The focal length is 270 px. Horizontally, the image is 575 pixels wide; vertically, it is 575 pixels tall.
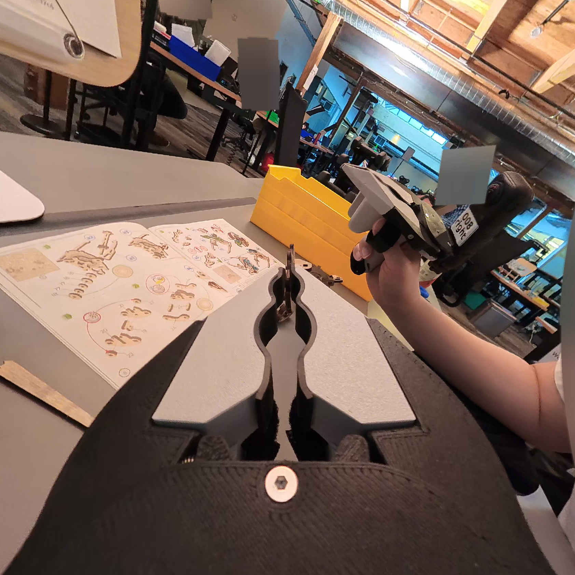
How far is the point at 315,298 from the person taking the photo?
107mm

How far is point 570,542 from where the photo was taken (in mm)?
271

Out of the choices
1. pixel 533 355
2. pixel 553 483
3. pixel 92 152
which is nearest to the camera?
pixel 92 152

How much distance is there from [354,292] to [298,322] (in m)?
0.410

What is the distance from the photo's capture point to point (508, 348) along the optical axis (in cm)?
369.8

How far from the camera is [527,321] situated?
4.343 metres

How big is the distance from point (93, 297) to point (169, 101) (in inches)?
124.46

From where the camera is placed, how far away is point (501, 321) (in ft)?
11.948

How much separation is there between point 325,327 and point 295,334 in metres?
0.219

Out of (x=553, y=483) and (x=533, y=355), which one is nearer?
(x=553, y=483)

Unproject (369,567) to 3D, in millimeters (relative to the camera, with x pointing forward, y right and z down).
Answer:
(40, 12, 42)

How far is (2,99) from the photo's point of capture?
1.958 meters

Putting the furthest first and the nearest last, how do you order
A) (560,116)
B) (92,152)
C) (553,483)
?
1. (560,116)
2. (553,483)
3. (92,152)

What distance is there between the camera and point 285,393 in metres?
0.234

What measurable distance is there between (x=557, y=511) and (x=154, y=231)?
679 mm

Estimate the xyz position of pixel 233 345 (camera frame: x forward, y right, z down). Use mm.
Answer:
(85, -17, 18)

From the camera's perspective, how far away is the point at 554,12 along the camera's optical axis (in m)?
3.271

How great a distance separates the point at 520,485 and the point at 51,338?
0.455 meters

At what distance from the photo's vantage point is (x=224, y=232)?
0.421m

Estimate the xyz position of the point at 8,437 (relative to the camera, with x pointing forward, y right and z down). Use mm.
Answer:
(127, -129, 70)

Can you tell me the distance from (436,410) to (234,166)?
4294 millimetres

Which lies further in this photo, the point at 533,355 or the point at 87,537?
the point at 533,355

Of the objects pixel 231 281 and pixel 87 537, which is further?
pixel 231 281
